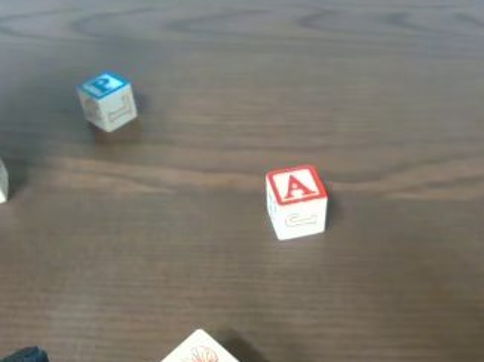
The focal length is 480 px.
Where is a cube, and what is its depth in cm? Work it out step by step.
Location: (296, 196)
Opposite edges: (290, 167), (303, 235)
Span in the image = √((303 - 290)² + (235 - 167)²) = 69 px
Physical span ≈ 4.1 cm
Depth = focal length · physical span / span in the image = 480 · 4.1 / 69 = 28.5 cm
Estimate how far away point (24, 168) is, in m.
0.341
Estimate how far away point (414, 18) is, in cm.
50.3
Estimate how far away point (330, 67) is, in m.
0.436
